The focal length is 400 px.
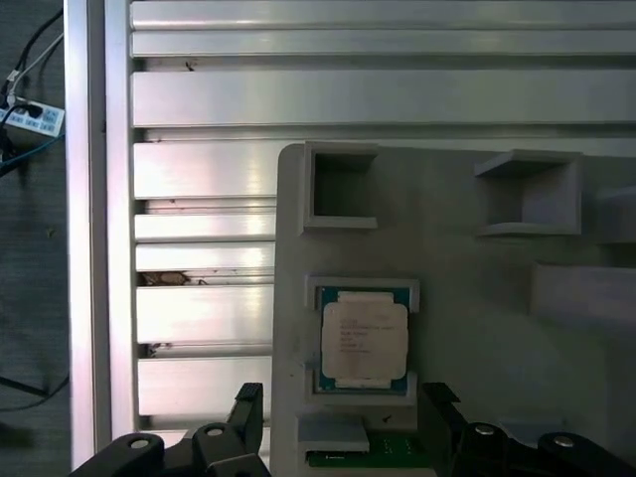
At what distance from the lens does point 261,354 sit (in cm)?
21.7

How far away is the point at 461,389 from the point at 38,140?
1187 mm

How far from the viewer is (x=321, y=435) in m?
0.19

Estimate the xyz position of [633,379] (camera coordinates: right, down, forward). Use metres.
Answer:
(0.177, 0.075, 0.217)

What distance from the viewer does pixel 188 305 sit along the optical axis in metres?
0.22

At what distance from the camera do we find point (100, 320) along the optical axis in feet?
0.71

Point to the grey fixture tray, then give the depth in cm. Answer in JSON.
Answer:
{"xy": [478, 329], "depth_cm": 21.4}

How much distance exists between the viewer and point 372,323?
0.20 m

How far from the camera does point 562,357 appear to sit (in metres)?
0.22

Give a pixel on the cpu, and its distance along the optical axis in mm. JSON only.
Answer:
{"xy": [366, 339], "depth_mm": 197}

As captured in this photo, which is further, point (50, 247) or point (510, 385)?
point (50, 247)

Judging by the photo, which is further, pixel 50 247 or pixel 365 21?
pixel 50 247

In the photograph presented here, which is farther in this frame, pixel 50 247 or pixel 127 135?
pixel 50 247

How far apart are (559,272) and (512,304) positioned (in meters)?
0.03

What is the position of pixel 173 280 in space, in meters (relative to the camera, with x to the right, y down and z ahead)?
(-0.080, 0.020, 0.219)

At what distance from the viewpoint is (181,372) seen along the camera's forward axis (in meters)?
0.22

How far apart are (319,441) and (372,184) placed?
0.13m

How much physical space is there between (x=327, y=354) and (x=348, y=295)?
0.102 ft

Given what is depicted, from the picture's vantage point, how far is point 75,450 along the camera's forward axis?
21.3 cm
